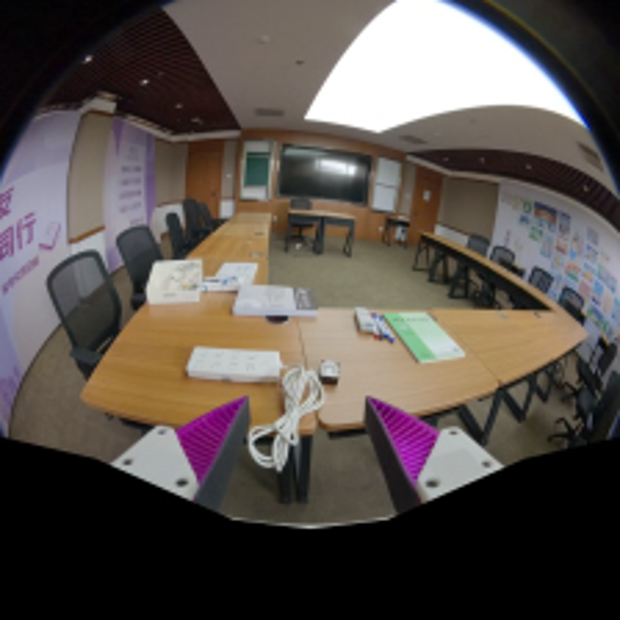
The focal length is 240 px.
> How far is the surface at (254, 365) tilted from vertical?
88°
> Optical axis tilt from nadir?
62°
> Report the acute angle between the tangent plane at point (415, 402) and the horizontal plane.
0°
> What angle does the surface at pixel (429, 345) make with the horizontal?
2°
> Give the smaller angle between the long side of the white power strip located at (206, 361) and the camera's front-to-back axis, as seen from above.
81°
